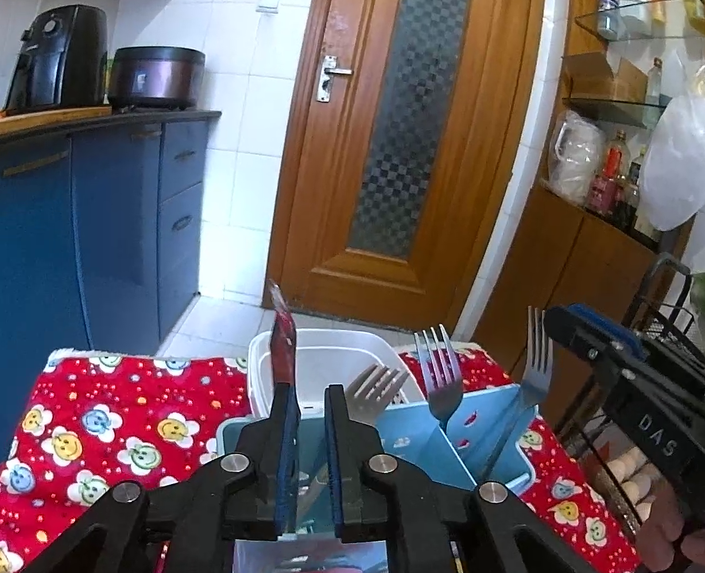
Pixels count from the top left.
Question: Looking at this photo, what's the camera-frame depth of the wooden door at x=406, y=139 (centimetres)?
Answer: 121.9 centimetres

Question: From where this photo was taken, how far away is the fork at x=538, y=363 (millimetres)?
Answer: 197 millimetres

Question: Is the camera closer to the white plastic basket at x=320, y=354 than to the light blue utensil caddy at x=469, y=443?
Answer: nope

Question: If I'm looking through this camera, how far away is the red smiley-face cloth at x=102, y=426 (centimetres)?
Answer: 23.8 centimetres

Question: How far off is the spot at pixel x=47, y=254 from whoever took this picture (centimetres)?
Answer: 44.0 centimetres

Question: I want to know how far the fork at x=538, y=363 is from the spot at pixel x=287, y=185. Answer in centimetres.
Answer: 120.3 centimetres

